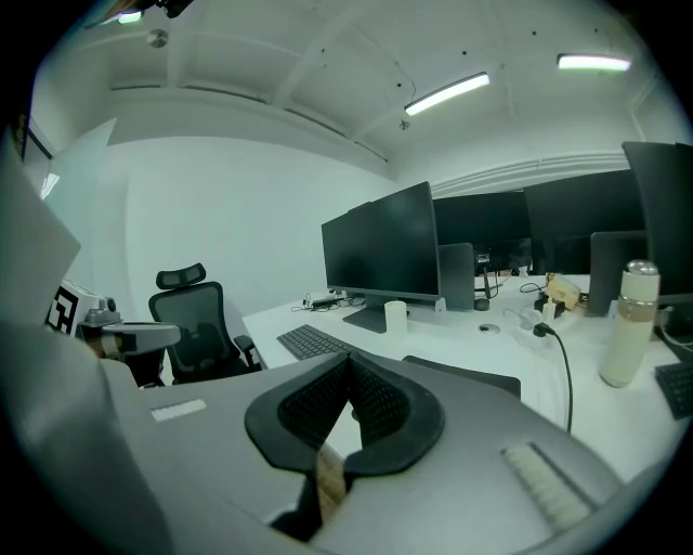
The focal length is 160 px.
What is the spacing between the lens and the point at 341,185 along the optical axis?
239.1 cm

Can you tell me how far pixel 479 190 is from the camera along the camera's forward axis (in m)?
2.221

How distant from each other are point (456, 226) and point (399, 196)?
0.396 meters

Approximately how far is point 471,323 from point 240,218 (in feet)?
6.303

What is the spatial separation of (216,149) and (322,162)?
57.76 inches

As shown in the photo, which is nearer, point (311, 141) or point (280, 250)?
point (280, 250)

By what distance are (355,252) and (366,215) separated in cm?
14.4

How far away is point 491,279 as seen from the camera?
0.694m

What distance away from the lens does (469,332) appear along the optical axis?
0.398 meters

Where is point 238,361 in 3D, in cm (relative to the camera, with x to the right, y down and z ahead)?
(-75.7, 60.5, 92.6)

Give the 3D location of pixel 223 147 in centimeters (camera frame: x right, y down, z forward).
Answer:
(-138.8, -140.3, 127.9)

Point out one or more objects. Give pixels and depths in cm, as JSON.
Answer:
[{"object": "keyboard", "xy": [315, 341], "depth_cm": 47.4}]

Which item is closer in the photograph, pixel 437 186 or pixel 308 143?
pixel 308 143

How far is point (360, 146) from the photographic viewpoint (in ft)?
9.567

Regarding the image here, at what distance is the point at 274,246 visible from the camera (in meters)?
1.652

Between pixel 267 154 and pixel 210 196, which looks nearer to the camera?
pixel 210 196

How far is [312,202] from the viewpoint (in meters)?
2.014

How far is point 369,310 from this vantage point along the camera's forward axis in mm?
705
